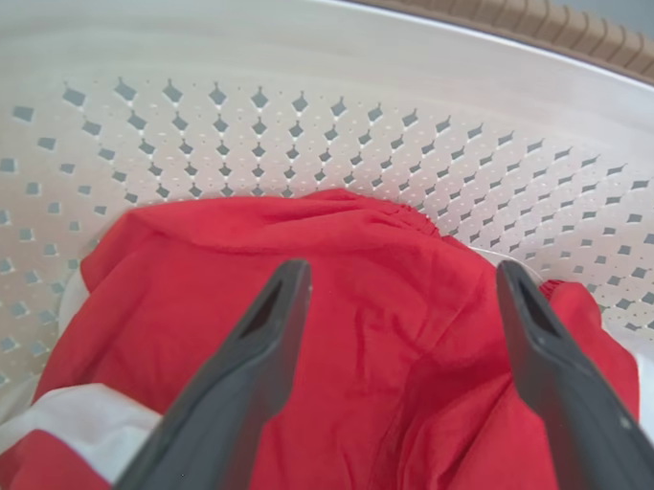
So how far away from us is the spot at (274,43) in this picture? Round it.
about 0.13 meters
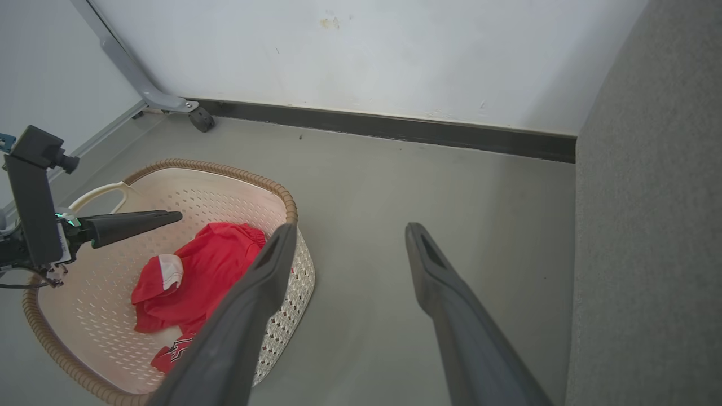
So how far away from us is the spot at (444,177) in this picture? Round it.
about 0.44 meters
